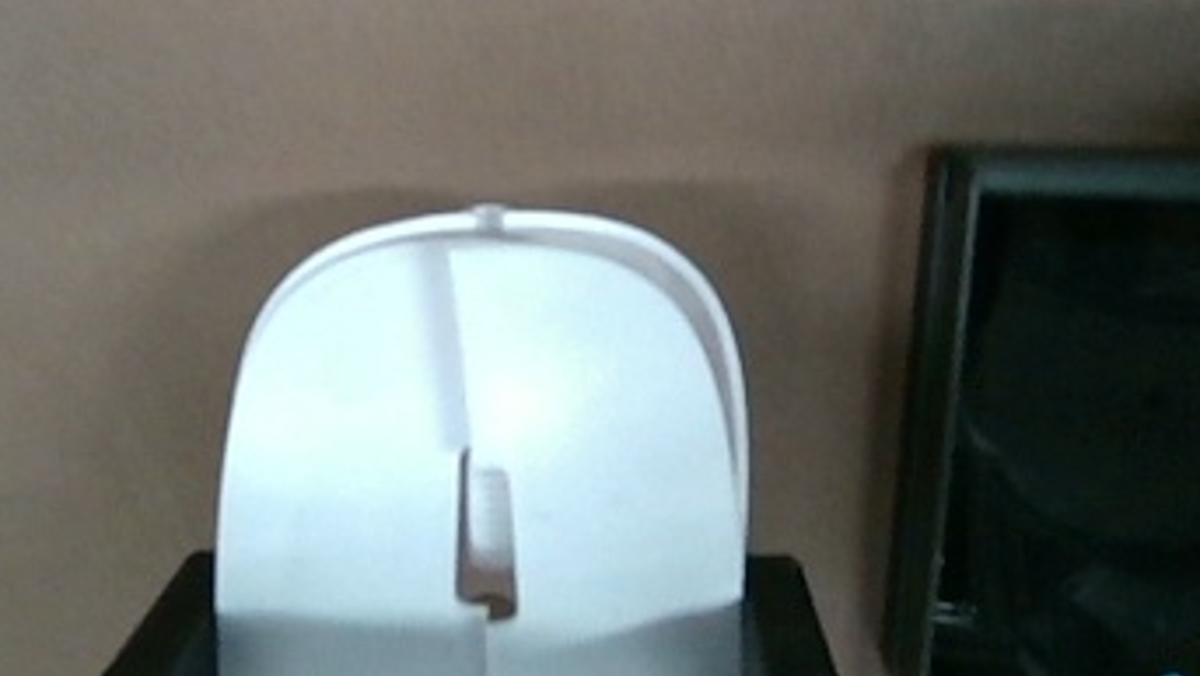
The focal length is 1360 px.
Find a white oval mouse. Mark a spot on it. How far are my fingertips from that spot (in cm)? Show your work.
Where the fingertips would meet: pixel (489, 671), depth ≈ 16.4 cm
White oval mouse: pixel (481, 537), depth ≈ 14.3 cm
Forward = object depth - fingertip depth = 14.3 - 16.4 = -2.1 cm
Right of the fingertips ≈ 0.1 cm
Down from the fingertips ≈ -2.2 cm
Total distance = sqrt(forward^2 + right^2 + down^2) = sqrt((-2.1)^2 + 0.1^2 + (-2.2)^2) = 3.0 cm
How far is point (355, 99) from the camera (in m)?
0.176
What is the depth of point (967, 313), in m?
0.173
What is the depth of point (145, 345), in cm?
17.9
